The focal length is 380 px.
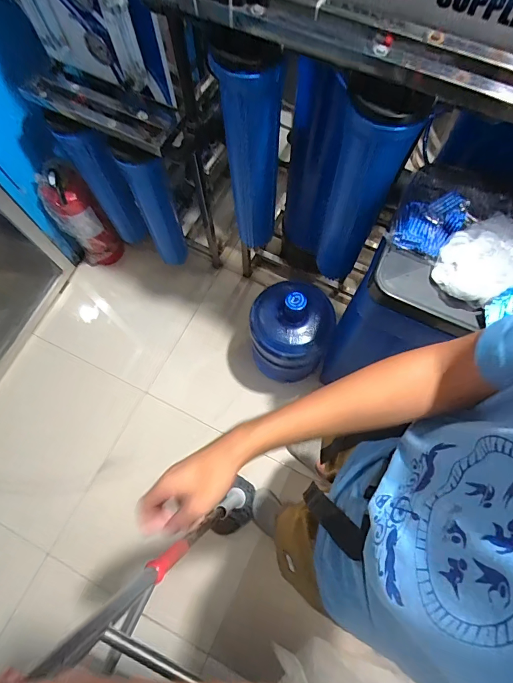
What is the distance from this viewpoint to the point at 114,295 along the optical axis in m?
1.945

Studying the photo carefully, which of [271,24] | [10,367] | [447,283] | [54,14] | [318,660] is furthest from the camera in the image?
[10,367]

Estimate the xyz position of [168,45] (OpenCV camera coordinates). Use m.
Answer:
(-0.186, -0.625, 0.792)

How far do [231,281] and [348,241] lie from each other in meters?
0.595

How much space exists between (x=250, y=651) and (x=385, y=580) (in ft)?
3.739

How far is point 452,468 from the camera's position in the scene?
1.066ft

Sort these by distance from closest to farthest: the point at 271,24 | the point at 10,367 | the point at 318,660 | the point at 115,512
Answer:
the point at 271,24
the point at 318,660
the point at 115,512
the point at 10,367

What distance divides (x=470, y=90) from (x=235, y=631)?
1456 millimetres

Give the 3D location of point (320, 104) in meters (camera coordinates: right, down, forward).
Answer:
(0.140, -0.515, 0.817)

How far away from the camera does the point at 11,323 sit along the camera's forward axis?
153.9 cm

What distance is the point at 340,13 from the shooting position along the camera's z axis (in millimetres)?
565

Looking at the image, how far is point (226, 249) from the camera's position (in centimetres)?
165.0

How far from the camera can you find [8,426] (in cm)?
141.1

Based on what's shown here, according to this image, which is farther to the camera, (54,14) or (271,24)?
(54,14)

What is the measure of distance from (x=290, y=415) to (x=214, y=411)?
123.4cm

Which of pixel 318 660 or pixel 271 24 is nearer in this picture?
pixel 271 24

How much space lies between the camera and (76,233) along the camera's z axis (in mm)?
1396

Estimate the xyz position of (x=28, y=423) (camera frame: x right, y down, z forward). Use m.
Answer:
(-0.868, 0.313, 1.428)

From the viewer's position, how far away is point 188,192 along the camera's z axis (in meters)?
1.527

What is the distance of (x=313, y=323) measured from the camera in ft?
3.610

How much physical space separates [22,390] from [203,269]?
0.872m

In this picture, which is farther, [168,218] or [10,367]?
[10,367]

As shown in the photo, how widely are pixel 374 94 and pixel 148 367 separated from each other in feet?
7.191
